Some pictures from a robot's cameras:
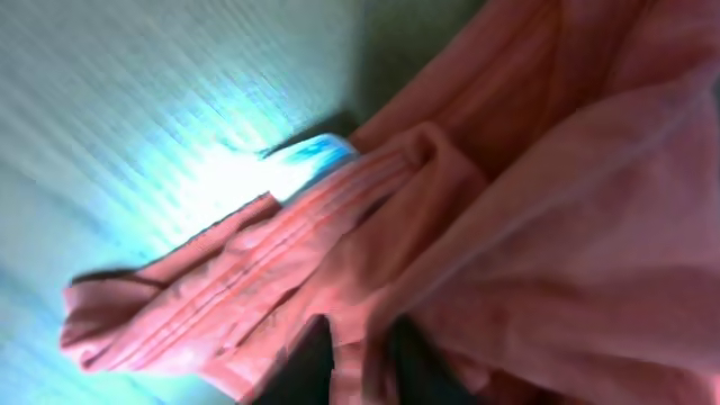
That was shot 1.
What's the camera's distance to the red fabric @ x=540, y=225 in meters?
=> 0.11 m
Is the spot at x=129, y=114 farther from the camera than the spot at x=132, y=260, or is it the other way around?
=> The spot at x=132, y=260
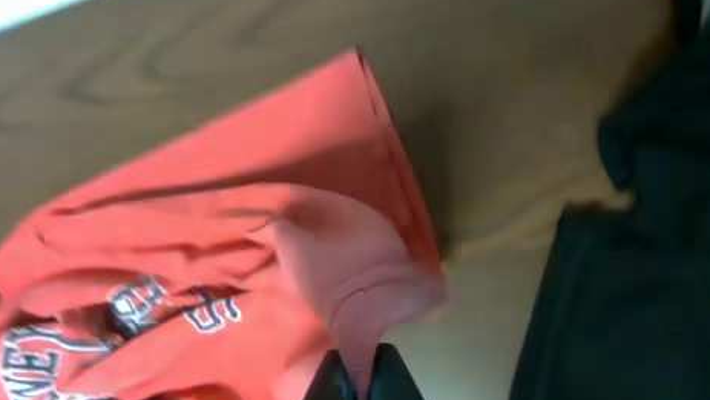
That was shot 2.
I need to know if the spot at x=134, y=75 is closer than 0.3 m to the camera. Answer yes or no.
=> No
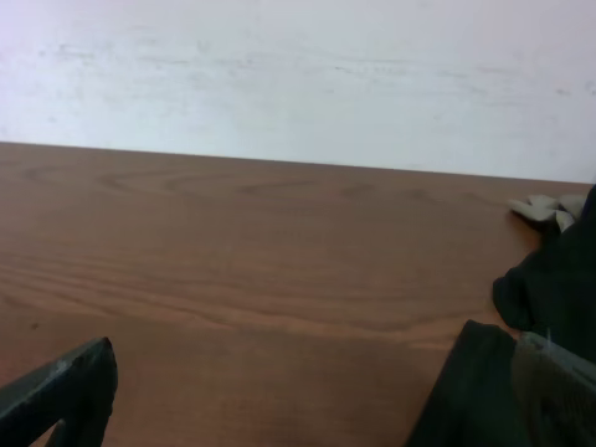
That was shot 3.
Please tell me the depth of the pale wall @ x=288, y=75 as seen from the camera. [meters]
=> 0.55 m
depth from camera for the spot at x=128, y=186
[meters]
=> 0.53 m
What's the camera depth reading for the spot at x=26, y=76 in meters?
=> 0.60 m
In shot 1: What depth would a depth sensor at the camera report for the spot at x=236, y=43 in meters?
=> 0.11 m
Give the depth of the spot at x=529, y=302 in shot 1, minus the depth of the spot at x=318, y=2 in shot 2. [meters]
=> -0.34 m
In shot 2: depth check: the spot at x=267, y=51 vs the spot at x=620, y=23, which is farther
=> The spot at x=267, y=51
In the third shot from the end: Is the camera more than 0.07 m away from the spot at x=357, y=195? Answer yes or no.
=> Yes
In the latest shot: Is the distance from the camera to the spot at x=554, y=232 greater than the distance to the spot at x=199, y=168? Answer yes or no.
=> No
